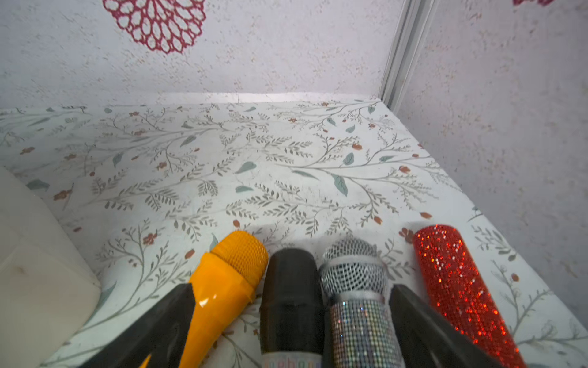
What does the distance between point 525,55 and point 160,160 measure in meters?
0.475

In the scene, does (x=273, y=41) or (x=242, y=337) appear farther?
(x=273, y=41)

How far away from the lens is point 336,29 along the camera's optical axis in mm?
404

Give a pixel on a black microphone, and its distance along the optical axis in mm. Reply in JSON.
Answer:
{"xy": [291, 299], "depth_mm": 136}

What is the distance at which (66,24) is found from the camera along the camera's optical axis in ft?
1.182

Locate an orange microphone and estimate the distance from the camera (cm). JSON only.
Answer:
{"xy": [222, 287], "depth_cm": 14.0}

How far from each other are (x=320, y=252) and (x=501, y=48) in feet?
1.086

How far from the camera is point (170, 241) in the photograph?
8.09 inches

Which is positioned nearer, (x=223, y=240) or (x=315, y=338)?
(x=315, y=338)

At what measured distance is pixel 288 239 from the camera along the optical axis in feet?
0.690

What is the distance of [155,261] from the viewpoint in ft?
0.628

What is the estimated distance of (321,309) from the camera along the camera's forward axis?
0.460 ft

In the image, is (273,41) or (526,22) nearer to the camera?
(526,22)

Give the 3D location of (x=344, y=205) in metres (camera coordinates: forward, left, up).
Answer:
(0.241, -0.062, -0.028)

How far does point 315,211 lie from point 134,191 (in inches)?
8.70

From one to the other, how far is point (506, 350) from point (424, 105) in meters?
0.375

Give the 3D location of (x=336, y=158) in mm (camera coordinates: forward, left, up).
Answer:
(303, -66, 31)

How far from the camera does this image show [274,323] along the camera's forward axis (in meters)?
0.129

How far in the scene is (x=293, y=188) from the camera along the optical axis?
25.9cm
